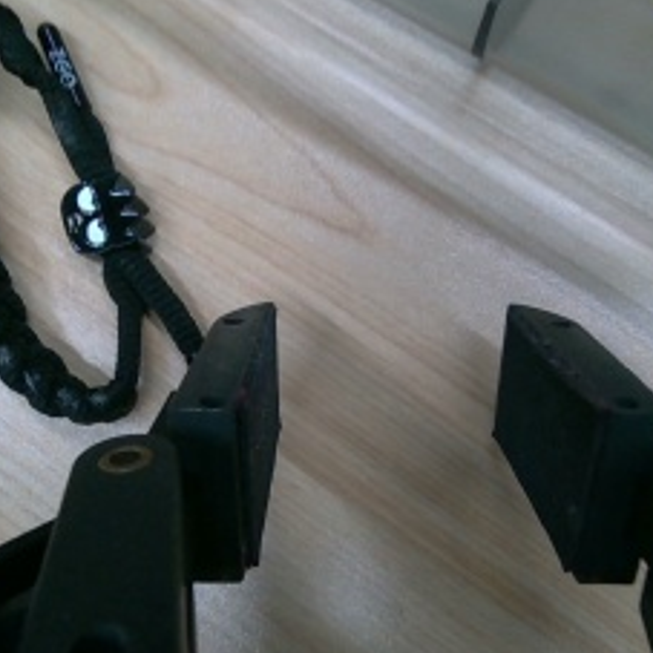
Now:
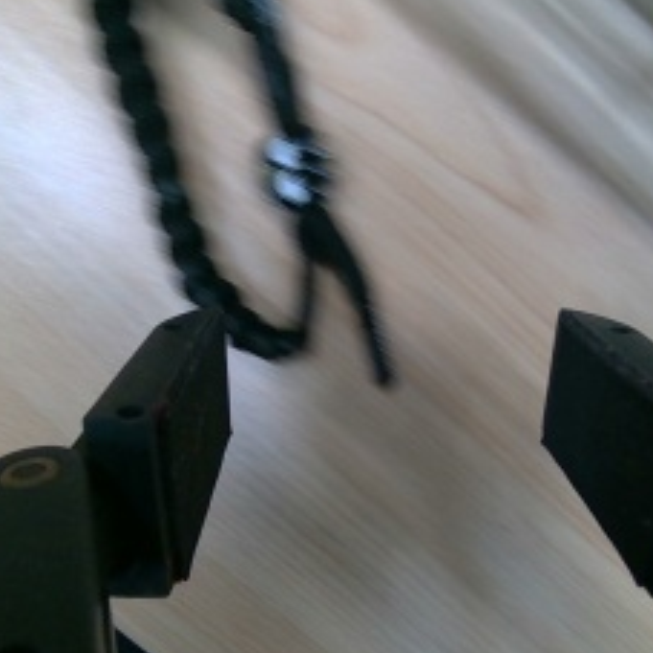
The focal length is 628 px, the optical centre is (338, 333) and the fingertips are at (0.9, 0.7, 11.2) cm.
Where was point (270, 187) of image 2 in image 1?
[81, 240]
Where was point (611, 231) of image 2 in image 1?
[448, 240]
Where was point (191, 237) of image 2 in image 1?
out of view
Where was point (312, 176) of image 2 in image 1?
[113, 217]
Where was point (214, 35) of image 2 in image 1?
[24, 109]
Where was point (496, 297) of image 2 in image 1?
[340, 326]
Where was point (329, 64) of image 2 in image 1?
[134, 119]
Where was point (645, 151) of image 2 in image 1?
[465, 156]
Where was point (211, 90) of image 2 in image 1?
[27, 161]
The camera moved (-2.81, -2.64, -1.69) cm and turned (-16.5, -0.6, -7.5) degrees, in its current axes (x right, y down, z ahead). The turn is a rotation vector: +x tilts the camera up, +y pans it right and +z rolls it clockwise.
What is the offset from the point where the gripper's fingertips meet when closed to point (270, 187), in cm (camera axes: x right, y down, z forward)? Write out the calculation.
Same point in image 1: (81, 240)
Lens distortion: small
Corrected for the turn = (81, 240) rotated by (16.5, 0.6, 7.5) degrees = (92, 5)
Parallax in y = 5 − 187 = -182 px
Pixels from centre = 5 − 333 = -328 px
Depth = (focal length × move down − pixels from centre × move ahead) / parallax = (628 × (-2.64) − (-328) × (-1.69)) / (-182) = (-1657.92 − 554.32) / (-182) = -2212.24 / (-182) = 12.2 cm
Right of the camera = (x − centre x) × depth / focal length = (270 − 338) × 12.2 / 628 = -1.3 cm
Down from the camera = (y − centre y) × depth / focal length = (187 − 333) × 12.2 / 628 = -2.8 cm
Offset = (right, down, depth) − fingertips = (-1.3, -2.8, 12.2) − (0.9, 0.7, 11.2) = (-2.2, -3.5, 1.0) cm
Would the fingertips close on that exact spot? no
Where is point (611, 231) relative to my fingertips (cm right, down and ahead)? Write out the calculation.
Same point in image 1: (448, 240)
Lens distortion: small
Corrected for the turn = (448, 240) rotated by (16.5, 0.6, 7.5) degrees = (489, 59)
Parallax in y = 59 − 231 = -172 px
Pixels from centre = 59 − 333 = -274 px
Depth = (focal length × move down − pixels from centre × move ahead) / parallax = (628 × (-2.64) − (-274) × (-1.69)) / (-172) = (-1657.92 − 463.06) / (-172) = -2120.98 / (-172) = 12.3 cm
Right of the camera = (x − centre x) × depth / focal length = (611 − 338) × 12.3 / 628 = 5.3 cm
Down from the camera = (y − centre y) × depth / focal length = (231 − 333) × 12.3 / 628 = -2.0 cm
Offset = (right, down, depth) − fingertips = (5.3, -2.0, 12.3) − (0.9, 0.7, 11.2) = (4.4, -2.7, 1.1) cm
Would the fingertips close on that exact spot? no
